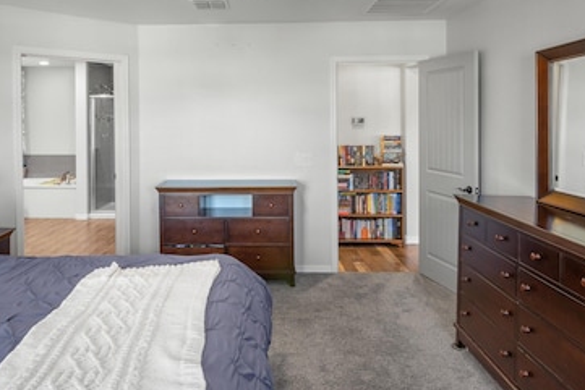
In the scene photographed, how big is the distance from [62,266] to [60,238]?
339 centimetres

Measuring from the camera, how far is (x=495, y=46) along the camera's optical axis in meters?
3.28

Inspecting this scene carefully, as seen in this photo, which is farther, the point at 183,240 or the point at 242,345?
the point at 183,240

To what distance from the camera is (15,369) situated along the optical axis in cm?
119

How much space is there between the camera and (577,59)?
2436 millimetres

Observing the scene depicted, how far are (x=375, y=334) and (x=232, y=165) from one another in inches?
78.9

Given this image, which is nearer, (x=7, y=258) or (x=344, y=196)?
(x=7, y=258)

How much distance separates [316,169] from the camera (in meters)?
4.15

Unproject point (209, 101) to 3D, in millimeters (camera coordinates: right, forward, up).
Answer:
(-862, 3959, 972)

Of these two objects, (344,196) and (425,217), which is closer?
(425,217)

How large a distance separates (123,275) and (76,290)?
0.77 feet

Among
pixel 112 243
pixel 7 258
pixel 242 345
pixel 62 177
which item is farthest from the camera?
pixel 62 177

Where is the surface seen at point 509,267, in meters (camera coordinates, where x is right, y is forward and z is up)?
(1.12, 2.37, -0.36)

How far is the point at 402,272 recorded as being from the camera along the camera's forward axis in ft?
14.1

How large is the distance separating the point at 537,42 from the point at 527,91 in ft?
1.09

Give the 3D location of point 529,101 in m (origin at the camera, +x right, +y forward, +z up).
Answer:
(1.61, 2.96, 0.68)

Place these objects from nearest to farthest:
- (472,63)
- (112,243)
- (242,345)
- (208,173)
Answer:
(242,345)
(472,63)
(208,173)
(112,243)

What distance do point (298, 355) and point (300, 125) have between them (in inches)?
85.2

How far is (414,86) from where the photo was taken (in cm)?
503

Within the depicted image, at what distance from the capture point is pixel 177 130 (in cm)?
399

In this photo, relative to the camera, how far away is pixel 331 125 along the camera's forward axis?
408cm

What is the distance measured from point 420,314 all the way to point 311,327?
883 millimetres

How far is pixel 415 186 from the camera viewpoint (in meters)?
5.28
